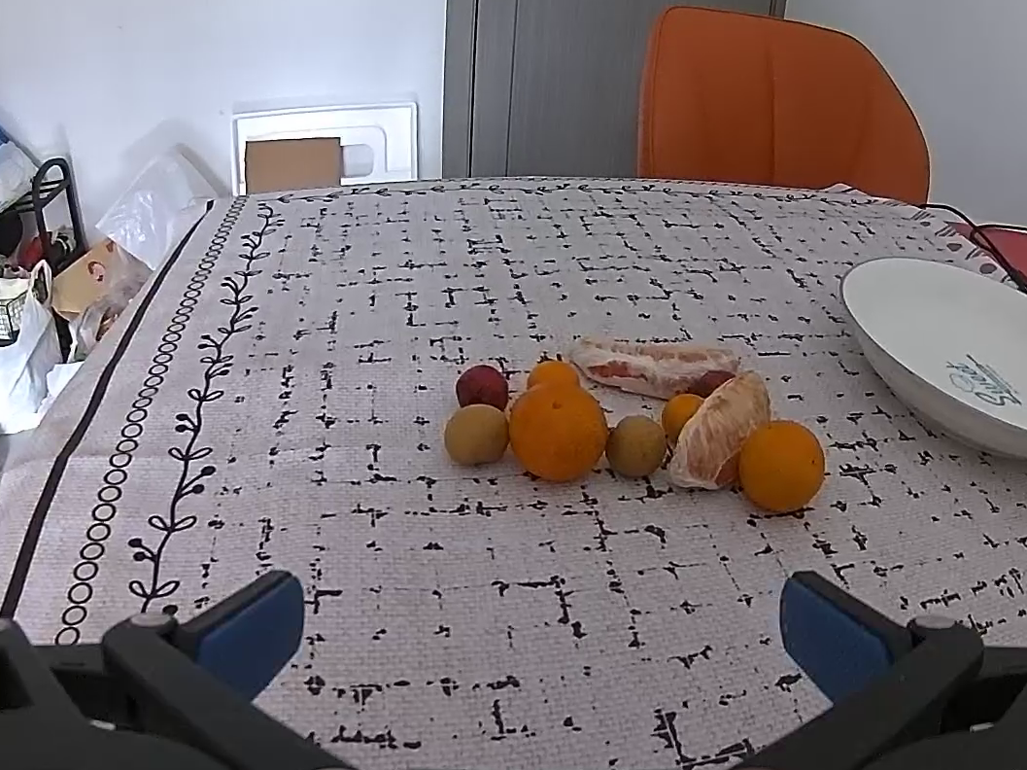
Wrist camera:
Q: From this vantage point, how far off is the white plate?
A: Roughly 412 millimetres.
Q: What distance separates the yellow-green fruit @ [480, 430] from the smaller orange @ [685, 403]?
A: Roughly 94 millimetres in a straight line.
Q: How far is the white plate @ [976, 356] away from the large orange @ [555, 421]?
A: I'd say 306 millimetres.
